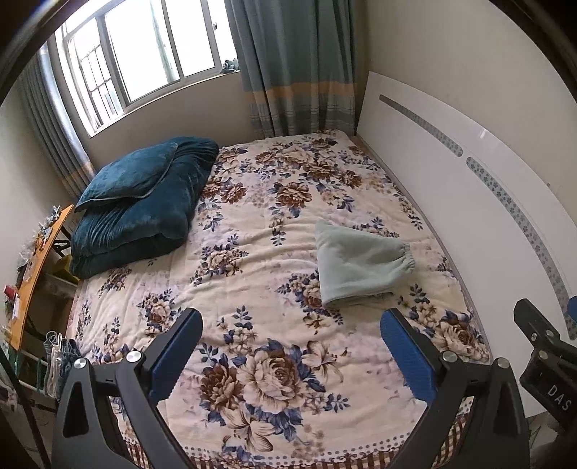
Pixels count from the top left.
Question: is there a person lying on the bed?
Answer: No, nobody there

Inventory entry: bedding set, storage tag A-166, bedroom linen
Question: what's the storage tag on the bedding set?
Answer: A-166

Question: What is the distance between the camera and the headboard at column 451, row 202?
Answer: ~71.1 cm

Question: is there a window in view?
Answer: Yes, at upper left

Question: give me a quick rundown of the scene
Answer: Bedroom seen from above, with black gripper arms with blue pads reaching in from the bottom and right edges. Below them is a bed with a floral cover, a folded pale grey-green cloth and a pile of dark teal bedding. There's a curtained window at the back and a cluttered wooden table on the left.

